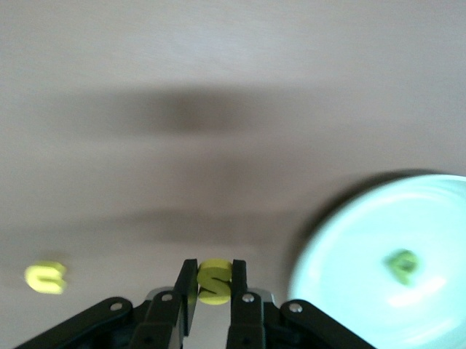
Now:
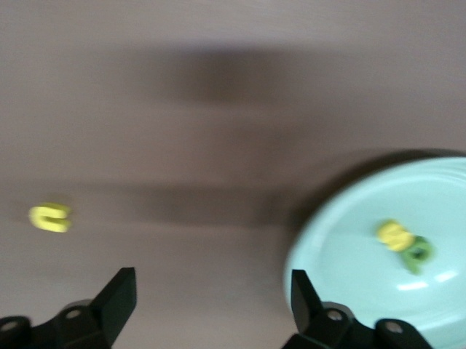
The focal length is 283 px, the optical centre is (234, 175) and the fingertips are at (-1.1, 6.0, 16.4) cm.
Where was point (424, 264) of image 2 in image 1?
[413, 275]
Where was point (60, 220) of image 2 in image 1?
[56, 279]
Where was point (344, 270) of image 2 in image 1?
[342, 288]
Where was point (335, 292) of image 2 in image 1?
[336, 310]
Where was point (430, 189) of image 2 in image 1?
[410, 205]
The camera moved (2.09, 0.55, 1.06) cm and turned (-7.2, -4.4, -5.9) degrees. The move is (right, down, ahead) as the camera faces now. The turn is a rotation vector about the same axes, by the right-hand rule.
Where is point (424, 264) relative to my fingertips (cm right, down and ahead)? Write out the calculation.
Same point in image 1: (413, 275)
Lens distortion: small
Without the rotation = (413, 275) rotated by (7.2, 4.4, 5.9) degrees = (427, 259)
Disparity in y = 259 - 264 = -5 px, too small to triangulate
Depth by eye: about 23.5 cm
Right of the camera: about 16.0 cm
Down from the camera: about 7.5 cm
From the fingertips = (right, down, depth) - fingertips = (16.0, 7.5, 23.5) - (-1.1, 6.0, 16.4) = (17.1, 1.5, 7.1) cm
Would the fingertips close on that exact spot? no
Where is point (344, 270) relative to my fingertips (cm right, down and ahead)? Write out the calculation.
Same point in image 1: (342, 288)
Lens distortion: small
Without the rotation = (342, 288) rotated by (7.2, 4.4, 5.9) degrees = (352, 263)
Disparity in x = 352 - 344 = 8 px, too small to triangulate
Depth by eye: about 23.9 cm
Right of the camera = (x - centre x) * depth / focal length = (344 - 234) * 23.9 / 283 = 9.3 cm
Down from the camera = (y - centre y) * depth / focal length = (270 - 175) * 23.9 / 283 = 8.0 cm
From the fingertips = (right, down, depth) - fingertips = (9.3, 8.0, 23.9) - (-1.1, 6.0, 16.4) = (10.4, 2.0, 7.5) cm
Would the fingertips close on that exact spot? no
